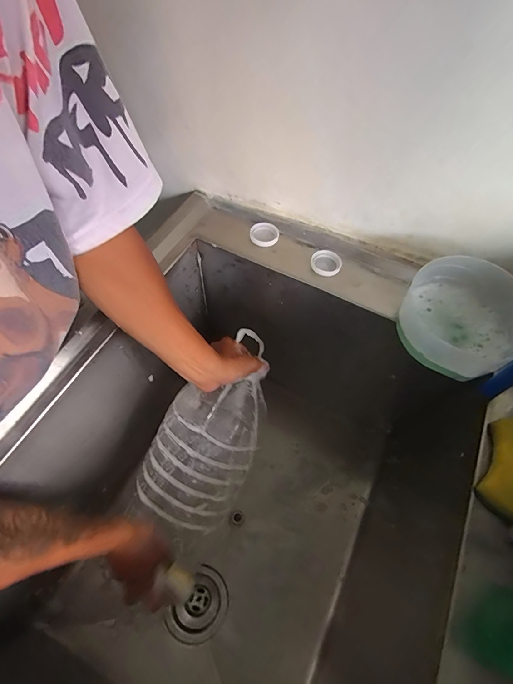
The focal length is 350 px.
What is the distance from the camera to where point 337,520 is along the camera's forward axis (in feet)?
2.322

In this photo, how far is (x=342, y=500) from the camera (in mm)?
730

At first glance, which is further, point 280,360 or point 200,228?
point 280,360

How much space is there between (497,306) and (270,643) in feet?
2.139

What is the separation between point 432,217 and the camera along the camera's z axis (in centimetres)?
48.5

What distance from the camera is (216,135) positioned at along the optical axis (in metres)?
0.504

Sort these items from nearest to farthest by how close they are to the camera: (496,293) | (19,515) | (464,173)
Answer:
1. (19,515)
2. (464,173)
3. (496,293)

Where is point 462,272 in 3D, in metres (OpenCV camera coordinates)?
(0.283, -0.096, 0.480)

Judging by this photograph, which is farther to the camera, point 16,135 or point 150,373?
point 150,373

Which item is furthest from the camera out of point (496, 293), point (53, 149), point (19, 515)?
point (496, 293)

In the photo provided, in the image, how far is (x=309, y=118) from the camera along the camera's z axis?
42.1 centimetres

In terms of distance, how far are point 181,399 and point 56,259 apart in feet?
1.066

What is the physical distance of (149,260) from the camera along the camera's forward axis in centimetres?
39.1

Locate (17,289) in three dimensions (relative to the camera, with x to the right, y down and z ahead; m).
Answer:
(-0.175, -0.039, 0.254)

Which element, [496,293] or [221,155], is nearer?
[496,293]

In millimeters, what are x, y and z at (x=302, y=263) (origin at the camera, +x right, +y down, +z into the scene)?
(70, -120, 535)

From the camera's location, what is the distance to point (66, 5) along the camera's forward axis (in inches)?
8.92

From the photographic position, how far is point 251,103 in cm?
44.5

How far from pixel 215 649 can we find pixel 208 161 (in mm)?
805

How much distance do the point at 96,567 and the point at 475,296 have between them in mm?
791

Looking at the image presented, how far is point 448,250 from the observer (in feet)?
1.695

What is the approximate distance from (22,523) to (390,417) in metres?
0.633

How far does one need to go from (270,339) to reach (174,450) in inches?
11.45
